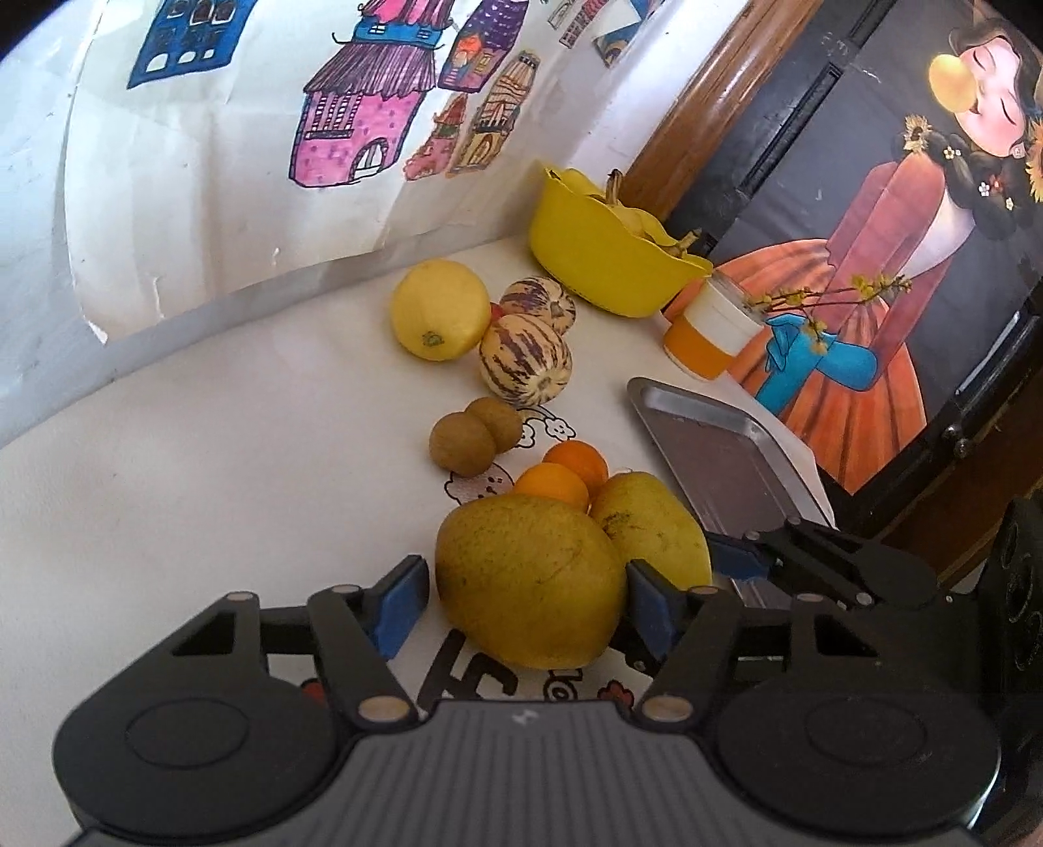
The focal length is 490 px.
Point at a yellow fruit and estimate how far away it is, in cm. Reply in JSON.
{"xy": [530, 577], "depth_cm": 13.4}
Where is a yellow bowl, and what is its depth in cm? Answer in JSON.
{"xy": [577, 239], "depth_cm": 41.8}
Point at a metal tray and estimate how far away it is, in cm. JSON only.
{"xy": [740, 483], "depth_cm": 37.1}
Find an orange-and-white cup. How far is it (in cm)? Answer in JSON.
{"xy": [704, 339], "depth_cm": 47.3}
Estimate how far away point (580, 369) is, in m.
0.362
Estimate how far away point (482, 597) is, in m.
0.137
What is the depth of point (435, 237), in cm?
33.8
